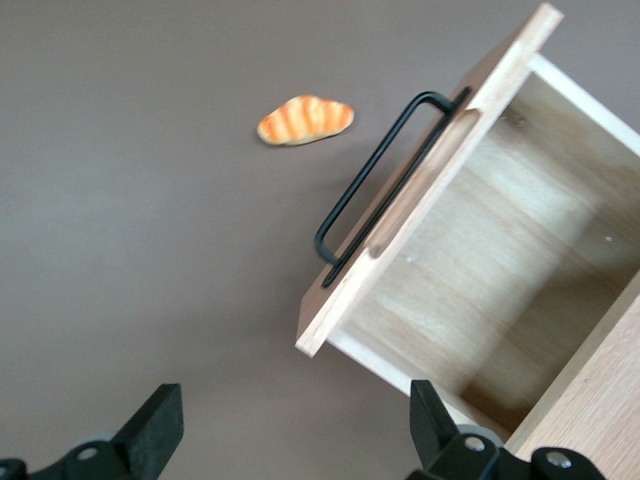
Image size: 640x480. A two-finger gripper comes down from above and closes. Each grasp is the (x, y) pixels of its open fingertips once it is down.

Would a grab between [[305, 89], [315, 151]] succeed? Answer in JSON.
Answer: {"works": true}

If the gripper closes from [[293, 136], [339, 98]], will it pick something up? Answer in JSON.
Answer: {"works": false, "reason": "finger_hits_object"}

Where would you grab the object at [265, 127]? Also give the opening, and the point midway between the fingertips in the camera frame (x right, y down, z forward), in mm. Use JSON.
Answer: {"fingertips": [[303, 92], [309, 151]], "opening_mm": 83, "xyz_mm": [-24, -178, 558]}

